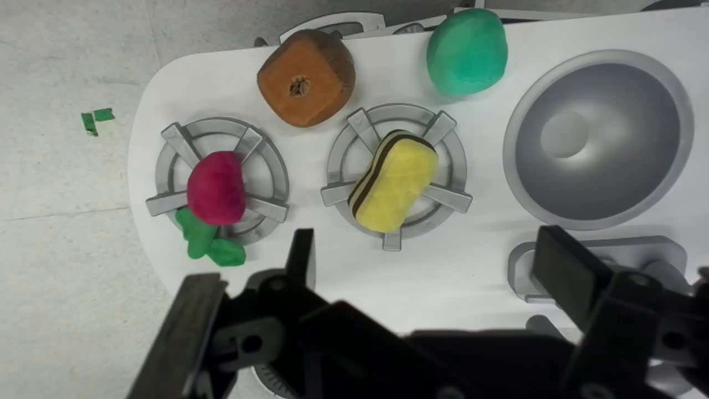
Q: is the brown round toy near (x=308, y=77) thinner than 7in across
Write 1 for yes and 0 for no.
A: 1
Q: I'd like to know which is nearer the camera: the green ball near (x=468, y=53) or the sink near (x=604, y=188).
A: the green ball
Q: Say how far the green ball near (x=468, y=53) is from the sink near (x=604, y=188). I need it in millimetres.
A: Best guess: 198mm.
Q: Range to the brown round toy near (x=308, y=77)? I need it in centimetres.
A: It's about 32.9cm away.
